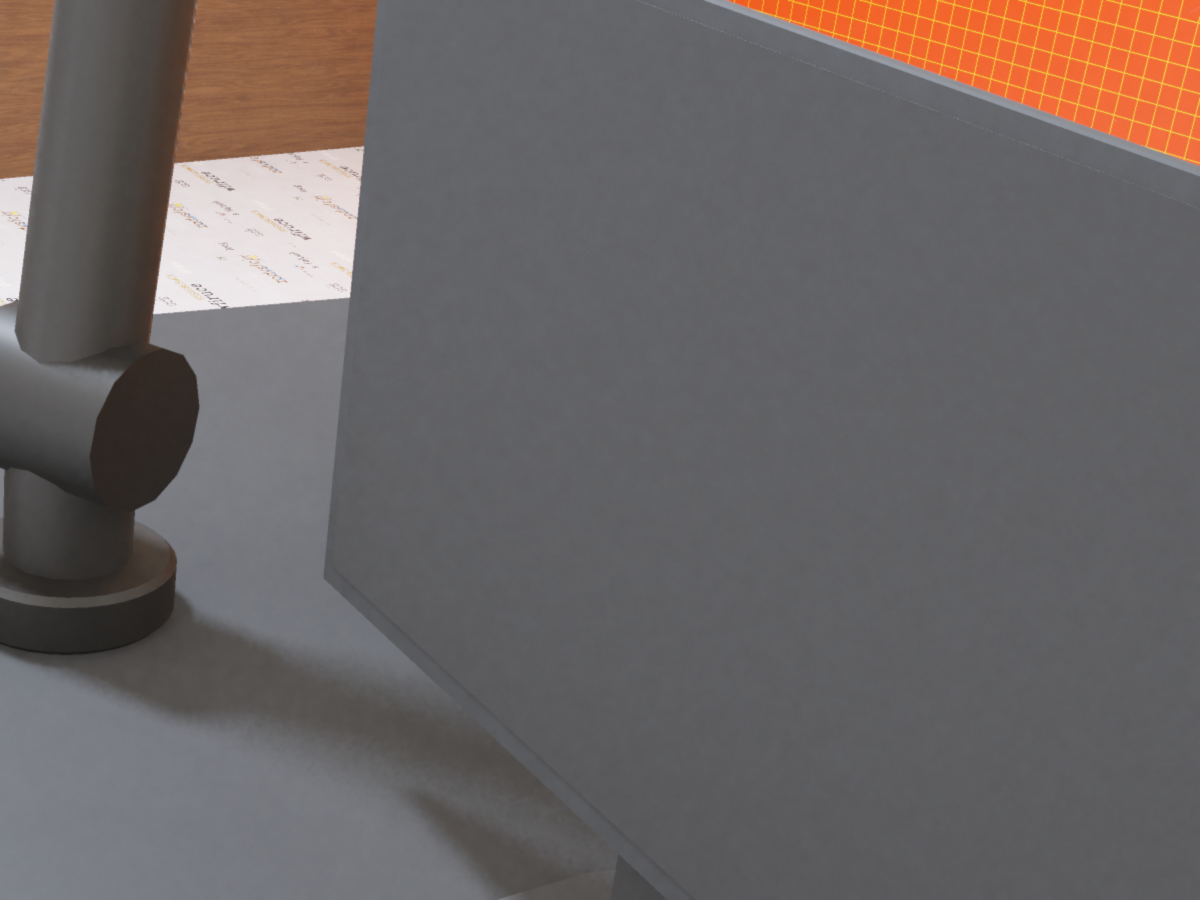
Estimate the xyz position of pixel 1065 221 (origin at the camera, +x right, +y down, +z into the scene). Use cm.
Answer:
(13.3, -6.5, 54.9)

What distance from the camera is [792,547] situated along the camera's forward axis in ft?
2.174

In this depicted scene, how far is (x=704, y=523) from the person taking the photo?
2.300 ft

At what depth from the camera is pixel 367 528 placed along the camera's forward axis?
913 mm

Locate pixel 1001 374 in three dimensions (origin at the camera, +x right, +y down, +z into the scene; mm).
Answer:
(120, -23, 575)

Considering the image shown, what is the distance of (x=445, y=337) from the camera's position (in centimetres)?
83.4

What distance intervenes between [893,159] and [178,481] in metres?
0.770

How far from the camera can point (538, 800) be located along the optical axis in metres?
0.977

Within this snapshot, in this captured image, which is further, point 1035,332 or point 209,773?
point 209,773

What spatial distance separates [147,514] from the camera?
1.216 meters

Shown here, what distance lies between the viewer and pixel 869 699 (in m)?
0.639

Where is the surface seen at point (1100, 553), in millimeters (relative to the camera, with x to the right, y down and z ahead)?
(144, 30, 552)

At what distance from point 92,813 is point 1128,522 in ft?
1.835

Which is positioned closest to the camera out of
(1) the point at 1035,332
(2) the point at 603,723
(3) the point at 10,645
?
(1) the point at 1035,332

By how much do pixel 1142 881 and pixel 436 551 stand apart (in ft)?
1.287

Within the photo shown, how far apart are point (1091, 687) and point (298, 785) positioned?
0.505 metres

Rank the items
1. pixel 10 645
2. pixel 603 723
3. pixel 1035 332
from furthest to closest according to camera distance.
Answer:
1. pixel 10 645
2. pixel 603 723
3. pixel 1035 332

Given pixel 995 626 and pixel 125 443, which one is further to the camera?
pixel 125 443

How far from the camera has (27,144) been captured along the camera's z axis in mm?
4318

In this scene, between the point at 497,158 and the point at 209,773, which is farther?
the point at 209,773

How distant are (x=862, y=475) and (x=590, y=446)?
154 mm

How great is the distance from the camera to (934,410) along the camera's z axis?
0.600 m

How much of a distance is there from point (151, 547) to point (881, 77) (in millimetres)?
628
